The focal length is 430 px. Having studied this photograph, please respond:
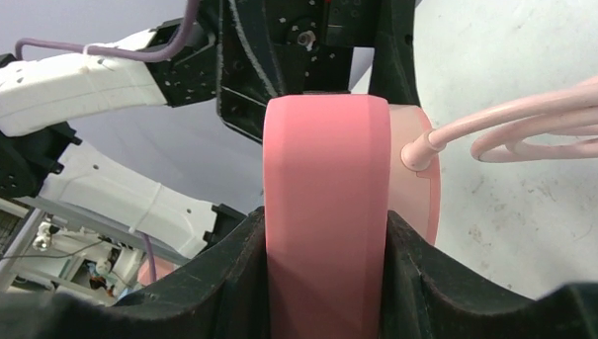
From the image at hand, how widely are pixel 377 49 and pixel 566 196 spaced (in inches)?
7.65

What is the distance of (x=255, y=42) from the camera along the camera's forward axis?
249 mm

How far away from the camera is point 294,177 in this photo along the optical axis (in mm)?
101

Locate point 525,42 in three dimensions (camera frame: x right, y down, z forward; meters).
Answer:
(0.253, -0.143, 0.456)

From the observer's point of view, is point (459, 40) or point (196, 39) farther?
point (459, 40)

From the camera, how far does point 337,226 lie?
0.340ft

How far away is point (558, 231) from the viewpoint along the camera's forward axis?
32.0 centimetres

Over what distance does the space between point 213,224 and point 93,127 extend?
37.9 cm

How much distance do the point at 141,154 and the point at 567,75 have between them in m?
0.728

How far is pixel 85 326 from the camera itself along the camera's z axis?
0.039m

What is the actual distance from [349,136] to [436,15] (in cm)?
64.5

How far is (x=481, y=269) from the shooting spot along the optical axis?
1.199ft

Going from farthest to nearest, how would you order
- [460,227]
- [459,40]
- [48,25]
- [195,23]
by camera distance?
[48,25] > [459,40] > [460,227] > [195,23]

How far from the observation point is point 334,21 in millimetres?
292

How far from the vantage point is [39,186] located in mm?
489

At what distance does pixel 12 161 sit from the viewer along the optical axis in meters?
0.460

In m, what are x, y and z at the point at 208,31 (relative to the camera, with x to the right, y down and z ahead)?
(-0.074, -0.114, 0.357)

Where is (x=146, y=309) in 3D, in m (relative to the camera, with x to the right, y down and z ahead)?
(-0.022, 0.020, 0.064)

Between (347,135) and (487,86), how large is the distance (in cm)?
43.6

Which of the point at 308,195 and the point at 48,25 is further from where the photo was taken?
the point at 48,25

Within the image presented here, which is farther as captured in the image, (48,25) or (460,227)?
(48,25)

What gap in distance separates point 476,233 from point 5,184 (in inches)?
19.39

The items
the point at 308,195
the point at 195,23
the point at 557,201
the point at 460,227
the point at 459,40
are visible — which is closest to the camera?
the point at 308,195
